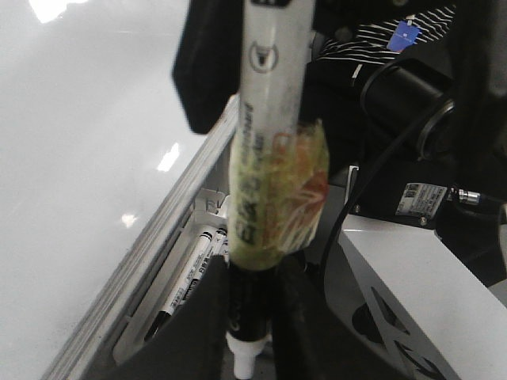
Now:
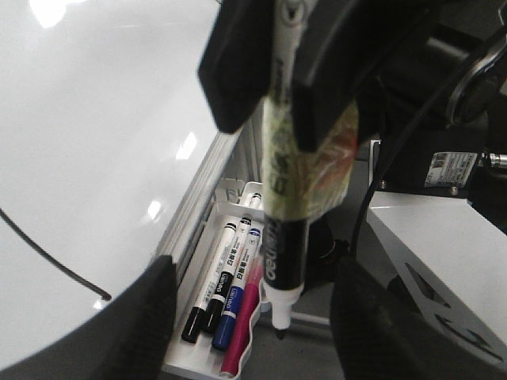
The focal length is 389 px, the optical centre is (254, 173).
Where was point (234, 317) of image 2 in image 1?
hidden
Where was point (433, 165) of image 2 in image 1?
[405, 195]
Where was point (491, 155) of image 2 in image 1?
[460, 191]
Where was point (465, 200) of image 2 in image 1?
[432, 231]
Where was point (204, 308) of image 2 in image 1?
[171, 313]
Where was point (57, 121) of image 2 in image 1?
[45, 114]
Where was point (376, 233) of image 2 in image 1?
[346, 255]
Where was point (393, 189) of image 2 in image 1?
[366, 214]
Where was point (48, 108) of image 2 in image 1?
[38, 100]
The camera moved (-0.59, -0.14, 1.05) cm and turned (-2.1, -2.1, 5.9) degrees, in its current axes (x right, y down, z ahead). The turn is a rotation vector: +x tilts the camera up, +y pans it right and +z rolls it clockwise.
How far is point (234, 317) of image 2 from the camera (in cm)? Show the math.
In image 1: hidden, so can't triangulate
Depth by eye: about 42.6 cm
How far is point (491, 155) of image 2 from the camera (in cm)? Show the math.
In image 1: (460, 191)
Lens distortion: small
Corrected for the turn = (460, 191) rotated by (2.1, 2.1, -5.9) degrees = (479, 155)
Disparity in x = 479 - 491 = -12 px
Pixels from centre = 479 - 254 = 225 px
Depth = (focal length * move right - pixels from centre * move ahead) / disparity = (389 * (-0.59) - 225 * 1.05) / (-12) = (-229.51 - 236.25) / (-12) = -465.76 / (-12) = 38.8 cm
